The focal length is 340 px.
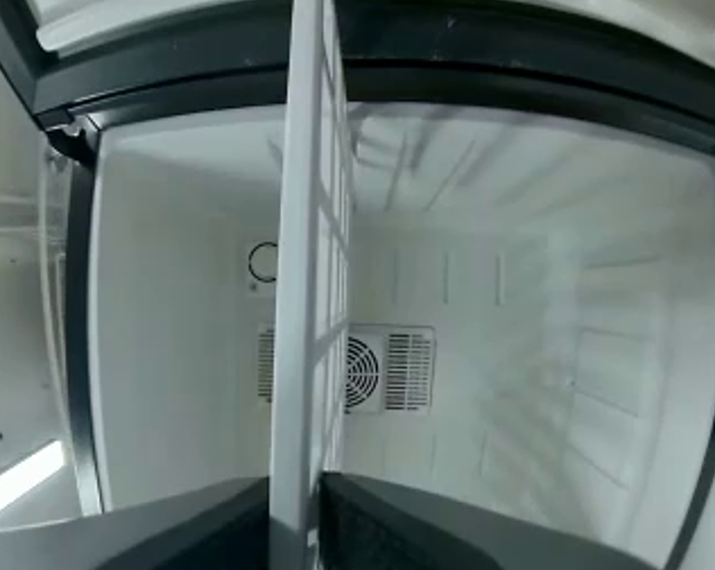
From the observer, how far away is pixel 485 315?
14.46 inches

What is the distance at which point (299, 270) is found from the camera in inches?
3.53

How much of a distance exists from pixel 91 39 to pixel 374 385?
0.369 meters

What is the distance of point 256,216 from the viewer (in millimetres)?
356

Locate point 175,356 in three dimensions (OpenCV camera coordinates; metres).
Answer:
(-0.155, 0.060, 0.261)

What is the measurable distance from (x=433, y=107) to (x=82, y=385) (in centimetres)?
26.6

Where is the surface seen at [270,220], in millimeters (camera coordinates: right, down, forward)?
(-96, -73, 372)

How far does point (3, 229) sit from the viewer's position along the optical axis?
1494 millimetres

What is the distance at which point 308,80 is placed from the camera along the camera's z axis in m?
0.092

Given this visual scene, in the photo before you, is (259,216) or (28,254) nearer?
(259,216)

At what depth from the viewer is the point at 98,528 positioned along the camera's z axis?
0.051 m

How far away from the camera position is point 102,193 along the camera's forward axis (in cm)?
18.0

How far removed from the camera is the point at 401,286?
369mm

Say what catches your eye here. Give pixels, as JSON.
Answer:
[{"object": "shelf", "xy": [315, 252]}]

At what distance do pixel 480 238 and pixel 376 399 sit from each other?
208 mm

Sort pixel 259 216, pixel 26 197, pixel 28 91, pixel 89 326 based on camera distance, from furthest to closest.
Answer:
pixel 26 197 → pixel 259 216 → pixel 89 326 → pixel 28 91

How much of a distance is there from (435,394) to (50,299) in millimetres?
2369

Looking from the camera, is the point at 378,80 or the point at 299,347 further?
the point at 378,80
